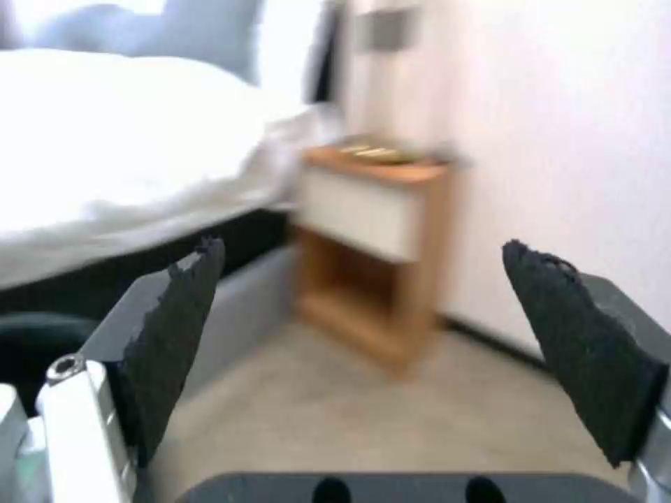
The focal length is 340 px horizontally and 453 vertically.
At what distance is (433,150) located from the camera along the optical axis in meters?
1.105

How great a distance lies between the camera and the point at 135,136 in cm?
68.2

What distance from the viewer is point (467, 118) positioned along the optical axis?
3.350 feet

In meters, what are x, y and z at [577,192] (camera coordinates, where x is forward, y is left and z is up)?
(0.881, -0.631, 0.119)

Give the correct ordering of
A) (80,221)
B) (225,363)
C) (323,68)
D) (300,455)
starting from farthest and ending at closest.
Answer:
(323,68) → (225,363) → (300,455) → (80,221)

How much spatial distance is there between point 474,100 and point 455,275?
414mm

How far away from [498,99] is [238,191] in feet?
2.455

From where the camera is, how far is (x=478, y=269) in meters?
1.072

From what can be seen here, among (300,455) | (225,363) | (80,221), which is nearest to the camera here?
(80,221)

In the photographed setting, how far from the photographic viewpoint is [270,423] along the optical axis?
81.4cm

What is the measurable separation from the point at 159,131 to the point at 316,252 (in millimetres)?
570

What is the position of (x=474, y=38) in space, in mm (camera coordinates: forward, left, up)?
(973, -399, 464)

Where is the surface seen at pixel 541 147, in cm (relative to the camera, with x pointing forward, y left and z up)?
(91.6, -55.7, 21.5)

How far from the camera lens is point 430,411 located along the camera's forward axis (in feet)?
2.931

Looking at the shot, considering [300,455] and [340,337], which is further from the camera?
[340,337]

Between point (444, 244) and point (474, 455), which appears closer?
point (474, 455)

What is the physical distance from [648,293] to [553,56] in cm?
50.0

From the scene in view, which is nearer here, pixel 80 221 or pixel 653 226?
pixel 80 221

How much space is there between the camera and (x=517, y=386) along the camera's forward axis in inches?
39.24

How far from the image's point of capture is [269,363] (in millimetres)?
973

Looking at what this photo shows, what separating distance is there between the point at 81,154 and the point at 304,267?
65.2 cm

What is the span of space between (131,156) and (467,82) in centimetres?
89.8

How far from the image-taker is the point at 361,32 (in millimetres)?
1188
